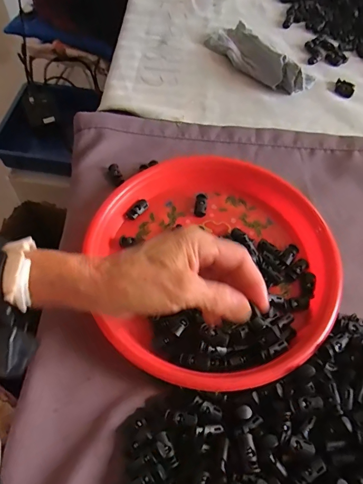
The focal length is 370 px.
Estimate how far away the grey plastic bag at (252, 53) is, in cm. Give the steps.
Edges: (218, 30), (300, 91)
Actual span ≈ 15.5 cm
Span in the image = √((300 − 218)² + (91 − 30)²) = 102 px
Distance = focal length × actual span ÷ span in the image = 370 × 15.5 ÷ 102 = 56.2 cm
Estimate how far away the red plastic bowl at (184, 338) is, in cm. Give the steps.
Edges: (82, 249), (339, 249)
Actual span ≈ 27.0 cm
Span in the image = 339 − 82 = 257 px
Distance = focal length × actual span ÷ span in the image = 370 × 27.0 ÷ 257 = 38.9 cm
